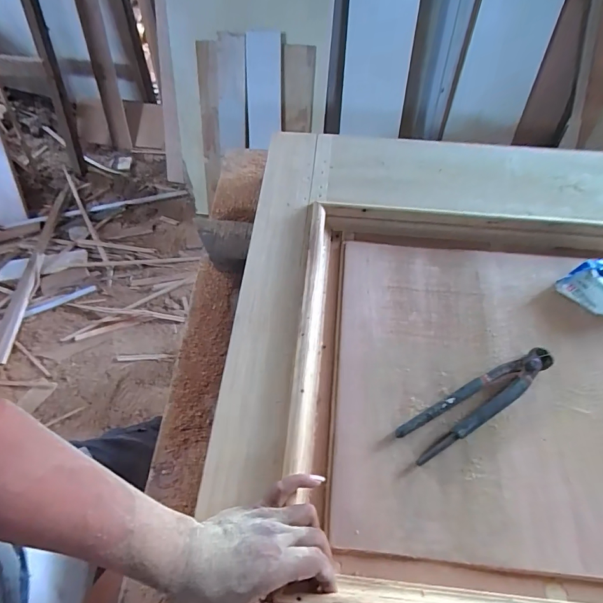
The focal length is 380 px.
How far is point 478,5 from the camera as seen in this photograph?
124.5 cm

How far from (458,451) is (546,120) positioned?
1717mm

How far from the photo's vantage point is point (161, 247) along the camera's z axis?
1.660 m

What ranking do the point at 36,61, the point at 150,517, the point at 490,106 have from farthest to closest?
1. the point at 36,61
2. the point at 490,106
3. the point at 150,517

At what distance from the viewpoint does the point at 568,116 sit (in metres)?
1.425

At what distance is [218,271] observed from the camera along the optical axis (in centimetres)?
65.3

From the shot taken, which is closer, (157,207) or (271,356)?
(271,356)

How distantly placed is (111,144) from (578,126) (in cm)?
223.0

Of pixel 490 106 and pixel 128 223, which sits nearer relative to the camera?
pixel 490 106

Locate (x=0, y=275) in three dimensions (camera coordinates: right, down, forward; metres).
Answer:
(-1.279, -0.109, 1.619)

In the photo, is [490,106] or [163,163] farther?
[163,163]

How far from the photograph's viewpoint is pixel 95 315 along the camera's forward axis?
147.7cm

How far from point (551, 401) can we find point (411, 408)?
17.7 cm

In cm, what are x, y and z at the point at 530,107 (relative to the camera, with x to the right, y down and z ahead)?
(93.2, -79.2, 155.4)

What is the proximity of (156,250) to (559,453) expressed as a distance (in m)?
1.567

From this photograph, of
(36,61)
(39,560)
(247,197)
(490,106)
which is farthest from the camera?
(36,61)

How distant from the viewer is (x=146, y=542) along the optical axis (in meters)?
0.333

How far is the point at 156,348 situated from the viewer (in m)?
1.436

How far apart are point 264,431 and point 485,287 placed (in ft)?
1.219

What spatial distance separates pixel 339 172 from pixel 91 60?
1948 mm

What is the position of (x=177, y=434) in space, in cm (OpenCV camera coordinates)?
(-17.3, 18.7, 53.4)

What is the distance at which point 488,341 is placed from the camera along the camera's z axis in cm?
51.4

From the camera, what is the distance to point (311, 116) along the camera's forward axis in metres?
1.535
